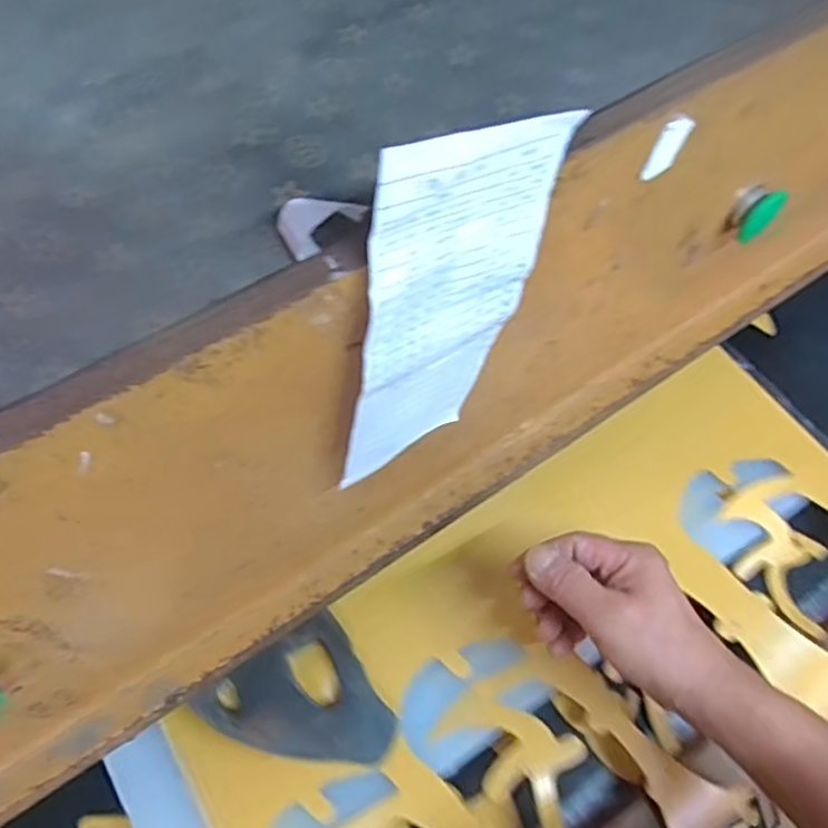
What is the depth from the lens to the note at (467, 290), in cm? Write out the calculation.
Edge pixels: (484, 128), (355, 483)
Real size parallel to the image plane: about 17.5 cm
Size in the image = sqrt((484 - 355)^2 + (483 - 128)^2) = 378 px
Focal length: about 720 px
Depth = focal length * real size / size in the image = 720 * 17.5 / 378 = 33.3 cm
